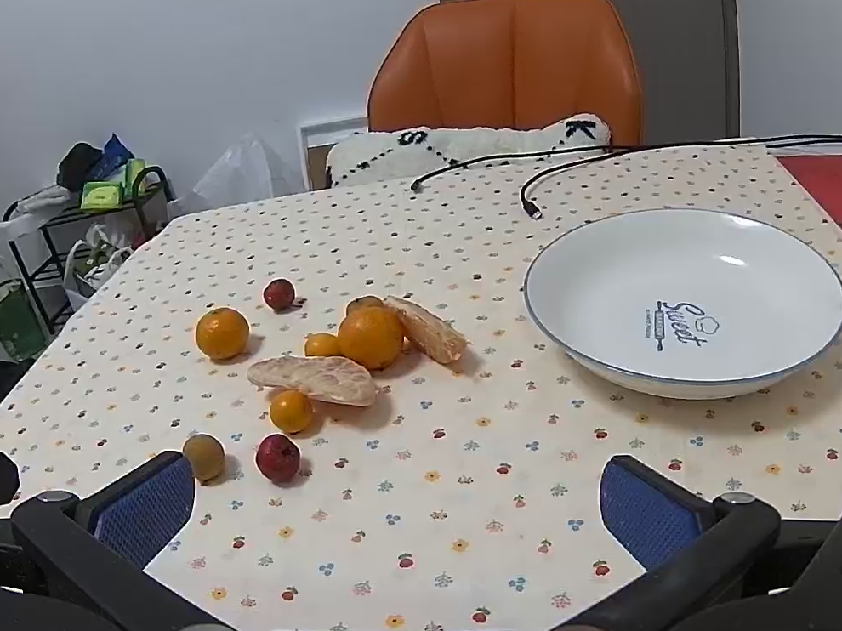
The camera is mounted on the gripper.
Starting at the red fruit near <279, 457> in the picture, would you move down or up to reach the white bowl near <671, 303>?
Up.
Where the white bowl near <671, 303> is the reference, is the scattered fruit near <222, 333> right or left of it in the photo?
Left.
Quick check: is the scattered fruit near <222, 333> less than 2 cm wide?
No.
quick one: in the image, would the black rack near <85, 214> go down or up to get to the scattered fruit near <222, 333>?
Down.
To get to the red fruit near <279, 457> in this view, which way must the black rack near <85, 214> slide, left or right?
Right.
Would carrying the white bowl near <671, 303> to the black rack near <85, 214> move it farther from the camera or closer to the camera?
Farther.
